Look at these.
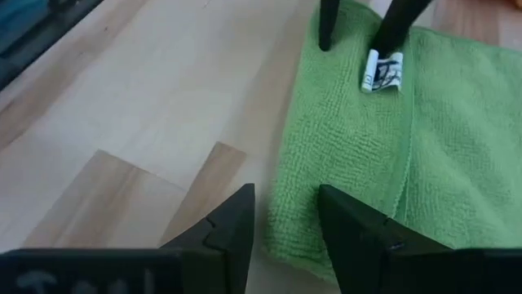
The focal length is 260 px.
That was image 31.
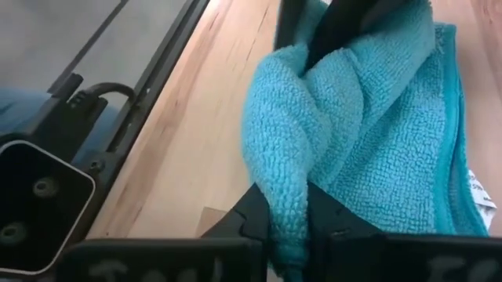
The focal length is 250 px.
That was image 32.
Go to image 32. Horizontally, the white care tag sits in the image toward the right.
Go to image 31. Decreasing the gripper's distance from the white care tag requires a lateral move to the right.
